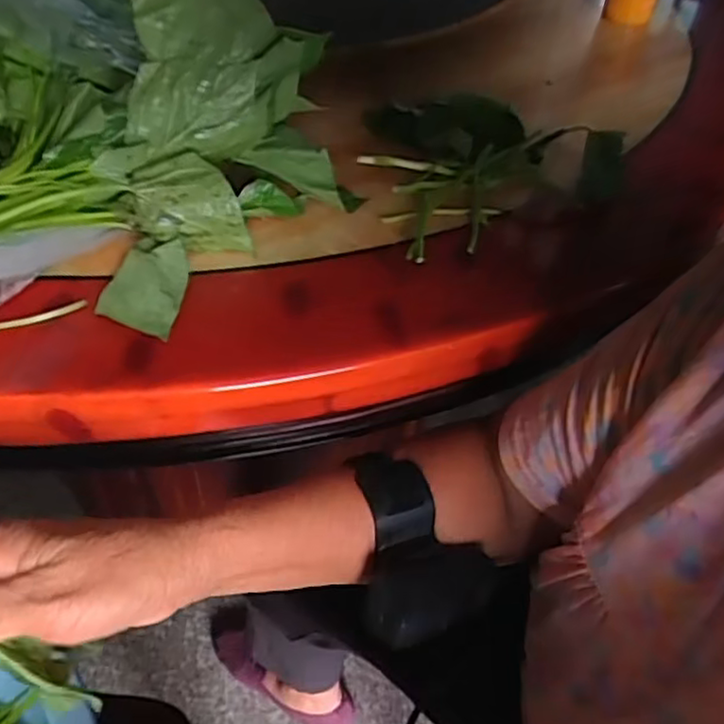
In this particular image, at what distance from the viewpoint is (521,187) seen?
17.52 inches

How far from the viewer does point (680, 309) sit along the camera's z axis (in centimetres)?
27.2

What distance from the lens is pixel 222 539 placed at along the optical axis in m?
0.300

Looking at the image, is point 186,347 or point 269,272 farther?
point 269,272

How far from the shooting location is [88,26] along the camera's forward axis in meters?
0.403

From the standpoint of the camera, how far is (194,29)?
1.191 ft

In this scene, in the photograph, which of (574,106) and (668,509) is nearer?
(668,509)

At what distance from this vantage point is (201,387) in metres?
0.328

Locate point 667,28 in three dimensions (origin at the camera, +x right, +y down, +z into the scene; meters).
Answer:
(0.293, -0.320, 0.634)

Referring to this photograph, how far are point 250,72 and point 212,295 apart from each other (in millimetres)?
125

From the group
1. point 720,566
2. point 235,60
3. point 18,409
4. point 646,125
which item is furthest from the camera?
point 646,125

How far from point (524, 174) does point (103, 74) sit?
28.3 cm

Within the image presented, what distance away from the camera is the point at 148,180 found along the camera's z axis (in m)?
0.365

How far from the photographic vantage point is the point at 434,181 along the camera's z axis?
1.455 feet

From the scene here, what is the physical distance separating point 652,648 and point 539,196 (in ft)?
0.930

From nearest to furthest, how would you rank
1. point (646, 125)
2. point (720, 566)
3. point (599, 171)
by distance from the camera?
point (720, 566) < point (599, 171) < point (646, 125)

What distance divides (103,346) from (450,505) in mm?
203

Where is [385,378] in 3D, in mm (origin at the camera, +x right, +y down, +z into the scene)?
(12, 9, 356)

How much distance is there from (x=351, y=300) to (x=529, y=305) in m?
0.102

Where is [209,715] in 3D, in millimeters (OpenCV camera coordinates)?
(-213, 494, 921)

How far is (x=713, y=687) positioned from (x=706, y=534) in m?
0.058

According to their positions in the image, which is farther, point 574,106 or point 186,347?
point 574,106

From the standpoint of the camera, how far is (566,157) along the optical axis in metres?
0.457
